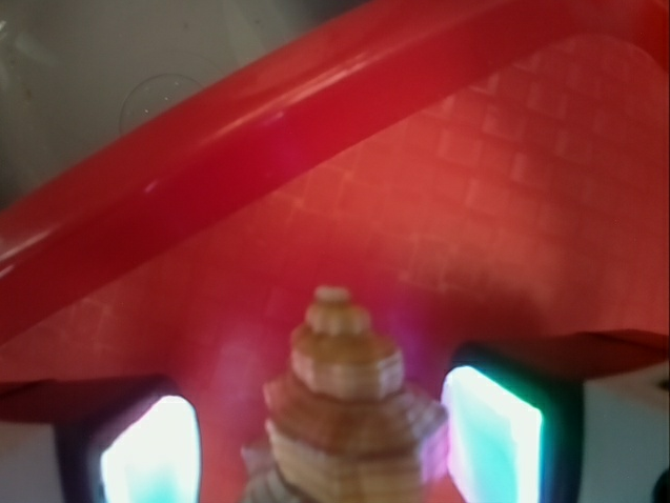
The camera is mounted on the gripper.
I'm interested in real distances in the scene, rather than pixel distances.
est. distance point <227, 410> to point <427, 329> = 0.05 meters
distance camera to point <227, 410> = 0.07 meters
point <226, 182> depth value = 0.06 meters
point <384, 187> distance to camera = 0.07 meters
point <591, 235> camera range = 0.07 meters
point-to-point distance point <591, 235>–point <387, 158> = 0.05 meters
